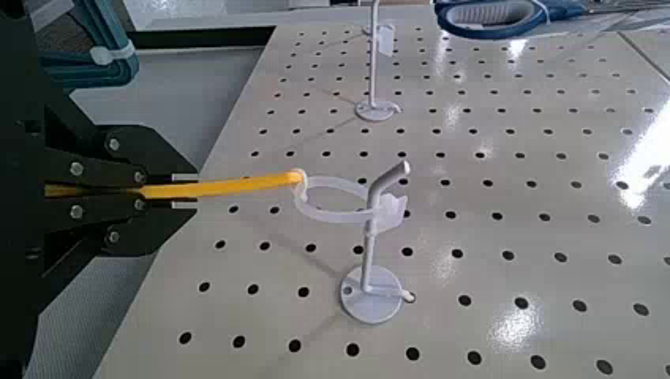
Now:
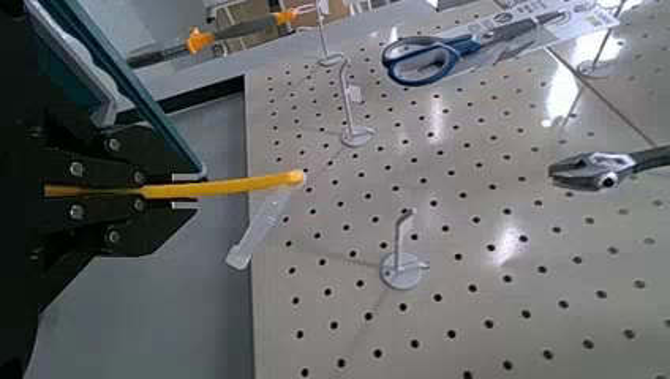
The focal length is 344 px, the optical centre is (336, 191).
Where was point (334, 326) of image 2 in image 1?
[239, 342]
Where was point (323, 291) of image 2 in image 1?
[247, 286]
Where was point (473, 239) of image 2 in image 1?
[494, 280]
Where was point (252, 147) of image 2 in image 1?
[247, 93]
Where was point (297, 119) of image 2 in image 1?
[313, 77]
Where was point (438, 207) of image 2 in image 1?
[455, 220]
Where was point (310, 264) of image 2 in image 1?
[248, 244]
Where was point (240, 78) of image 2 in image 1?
[271, 28]
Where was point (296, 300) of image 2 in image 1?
[205, 287]
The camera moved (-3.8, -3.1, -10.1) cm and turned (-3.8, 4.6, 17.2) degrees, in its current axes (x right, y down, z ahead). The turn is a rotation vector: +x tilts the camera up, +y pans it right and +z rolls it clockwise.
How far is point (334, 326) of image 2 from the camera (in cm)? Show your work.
Same point in image 1: (239, 342)
Lens distortion: small
Without the rotation = (239, 342) rotated by (3.8, -4.6, -17.2) degrees = (258, 344)
Disparity in x = 258 - 334 = -76 px
Pixels from centre = 258 - 336 = -78 px
Depth = (focal length × move right - pixels from centre × move ahead) / disparity = (344 × (-3.8) - (-78) × (-10.1)) / (-76) = (-1307.2 - 787.8) / (-76) = -2095 / (-76) = 27.6 cm
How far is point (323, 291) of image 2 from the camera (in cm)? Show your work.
Same point in image 1: (247, 286)
Lens distortion: small
Without the rotation = (247, 286) rotated by (3.8, -4.6, -17.2) degrees = (248, 290)
Disparity in x = 248 - 323 = -75 px
Pixels from centre = 248 - 336 = -88 px
Depth = (focal length × move right - pixels from centre × move ahead) / disparity = (344 × (-3.8) - (-88) × (-10.1)) / (-75) = (-1307.2 - 888.8) / (-75) = -2196 / (-75) = 29.3 cm
